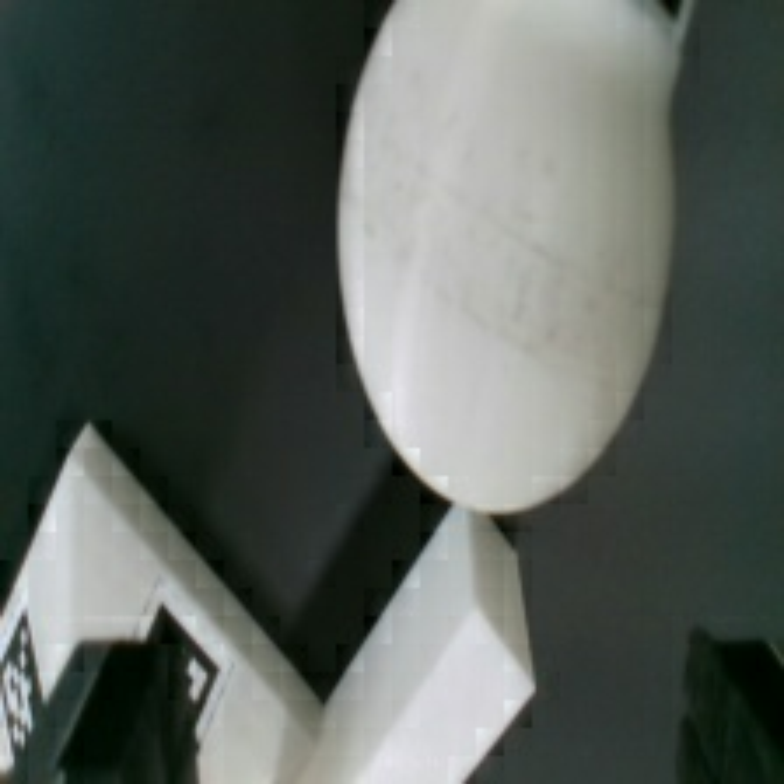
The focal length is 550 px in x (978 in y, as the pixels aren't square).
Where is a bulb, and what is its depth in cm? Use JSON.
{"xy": [505, 225], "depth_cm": 7.8}
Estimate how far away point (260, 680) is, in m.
0.165
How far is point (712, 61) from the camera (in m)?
0.126
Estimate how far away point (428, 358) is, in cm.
8.7
